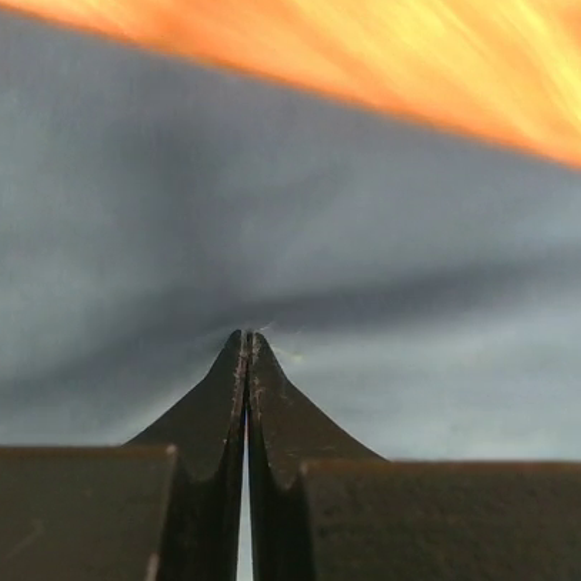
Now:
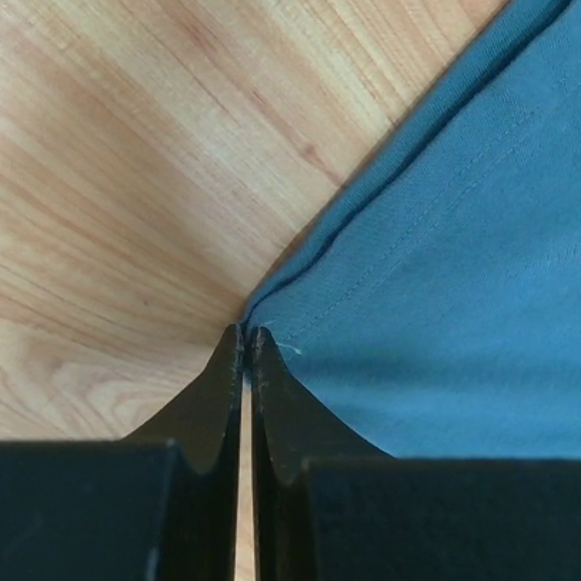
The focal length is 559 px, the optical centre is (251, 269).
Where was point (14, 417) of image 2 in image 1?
out of view
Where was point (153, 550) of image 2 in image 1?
on the gripper
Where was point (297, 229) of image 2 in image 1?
out of view
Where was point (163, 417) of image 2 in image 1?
on the gripper
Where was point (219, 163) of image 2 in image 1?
out of view
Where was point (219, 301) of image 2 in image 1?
out of view
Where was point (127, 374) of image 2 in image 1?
out of view
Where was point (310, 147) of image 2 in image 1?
out of view
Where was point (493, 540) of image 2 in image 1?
on the gripper
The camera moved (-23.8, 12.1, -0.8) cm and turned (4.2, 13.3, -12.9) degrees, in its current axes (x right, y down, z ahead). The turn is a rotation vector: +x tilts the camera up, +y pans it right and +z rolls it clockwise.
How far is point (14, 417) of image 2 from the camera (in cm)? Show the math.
Match in image 1: out of view, so can't triangulate
Depth by eye ≈ 14.2 cm
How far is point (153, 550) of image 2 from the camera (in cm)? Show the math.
Match in image 1: it moves with the camera, so can't triangulate
Depth by eye ≈ 3.1 cm
